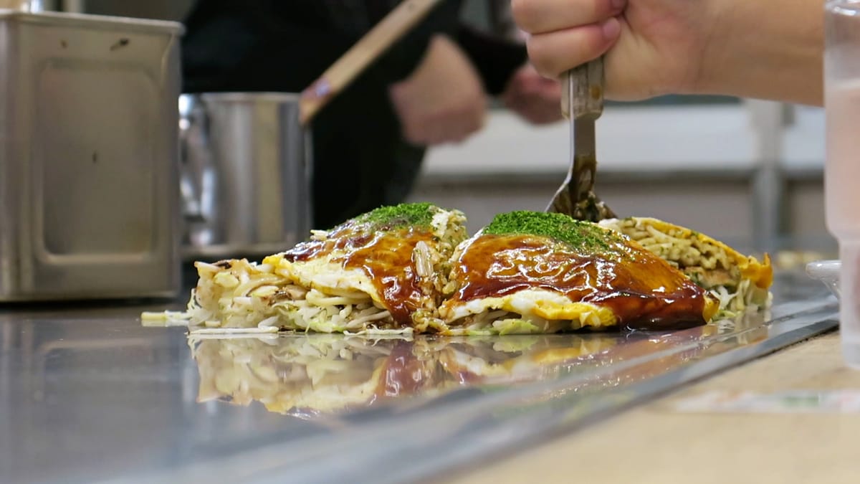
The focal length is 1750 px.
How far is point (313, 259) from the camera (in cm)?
71.4
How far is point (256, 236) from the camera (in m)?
1.177
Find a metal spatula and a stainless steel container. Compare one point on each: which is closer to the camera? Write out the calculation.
Metal spatula: pixel (582, 144), depth ≈ 76.0 cm
Stainless steel container: pixel (244, 174), depth ≈ 118.0 cm
Depths: 76.0 < 118.0
Answer: metal spatula
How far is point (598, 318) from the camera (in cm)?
66.3
